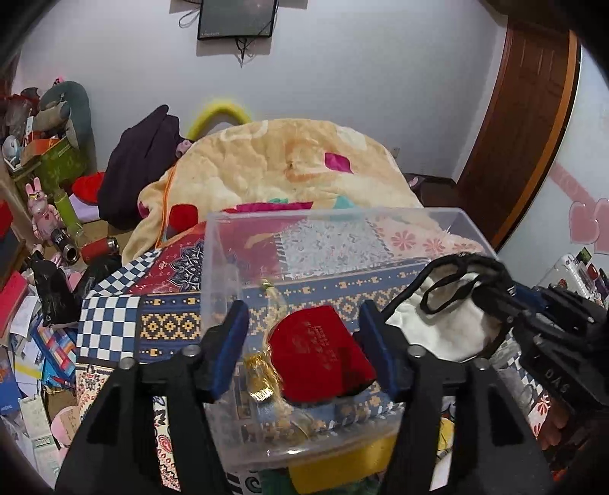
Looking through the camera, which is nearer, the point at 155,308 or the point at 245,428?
the point at 245,428

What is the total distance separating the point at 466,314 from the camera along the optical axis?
0.148m

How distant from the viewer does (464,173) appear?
1.838 m

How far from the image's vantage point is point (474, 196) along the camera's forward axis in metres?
1.772

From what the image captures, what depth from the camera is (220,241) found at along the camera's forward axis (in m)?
0.169

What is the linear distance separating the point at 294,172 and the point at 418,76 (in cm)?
144.1

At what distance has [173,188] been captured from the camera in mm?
501

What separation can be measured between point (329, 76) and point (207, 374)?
1526 millimetres

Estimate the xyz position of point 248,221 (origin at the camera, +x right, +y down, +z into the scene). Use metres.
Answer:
(-0.041, -0.018, 0.168)

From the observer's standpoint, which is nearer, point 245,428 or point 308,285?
point 245,428

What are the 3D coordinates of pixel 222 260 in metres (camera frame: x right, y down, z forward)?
(-0.063, 0.011, 0.171)

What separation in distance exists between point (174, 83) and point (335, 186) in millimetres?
1185

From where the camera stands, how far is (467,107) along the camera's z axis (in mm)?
1408

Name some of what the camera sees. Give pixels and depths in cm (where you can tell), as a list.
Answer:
- red pouch (319, 358): 14.6 cm
- clear plastic bin (327, 228)

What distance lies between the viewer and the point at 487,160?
1.528m

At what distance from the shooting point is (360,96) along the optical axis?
127.1cm

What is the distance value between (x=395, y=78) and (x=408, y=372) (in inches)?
68.08

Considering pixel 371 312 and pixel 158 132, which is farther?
pixel 158 132
